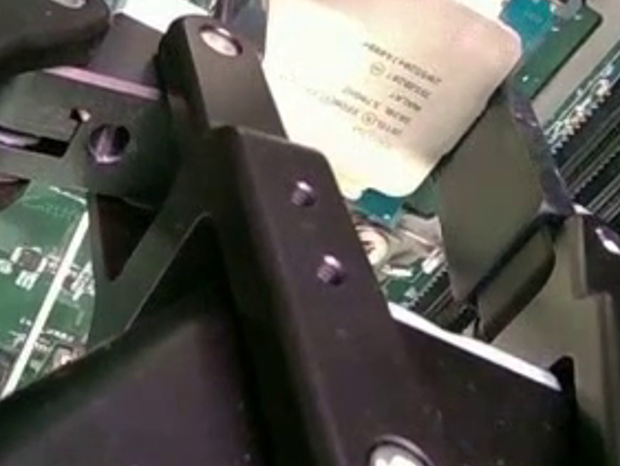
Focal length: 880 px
Could you check if the spot at pixel (140,131) is closer to the camera than 140 mm?

yep

Depth of the spot at pixel (318,383) from the viewer, in millimeters?

68

camera to the spot at pixel (486,299) distance pls
Give it in millimeters.

132

